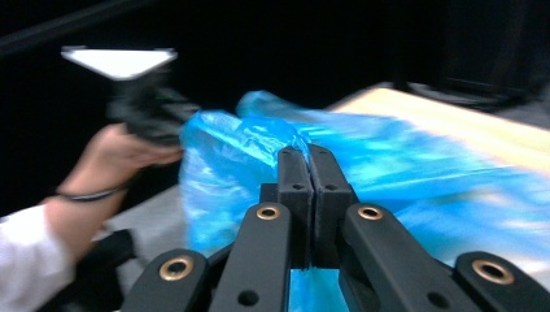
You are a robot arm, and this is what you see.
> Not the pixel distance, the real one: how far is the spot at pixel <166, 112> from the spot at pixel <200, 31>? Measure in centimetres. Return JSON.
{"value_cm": 91.3}
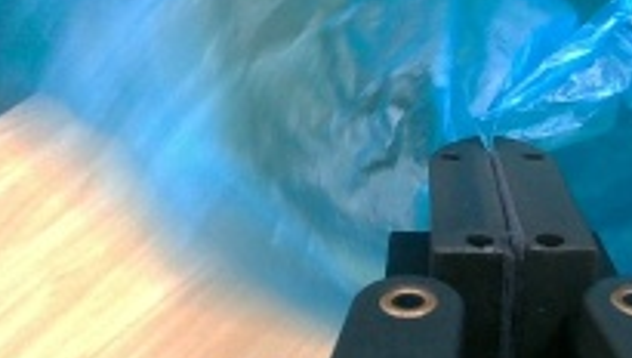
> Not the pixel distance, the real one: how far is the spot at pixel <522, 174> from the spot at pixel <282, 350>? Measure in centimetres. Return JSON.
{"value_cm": 27.5}
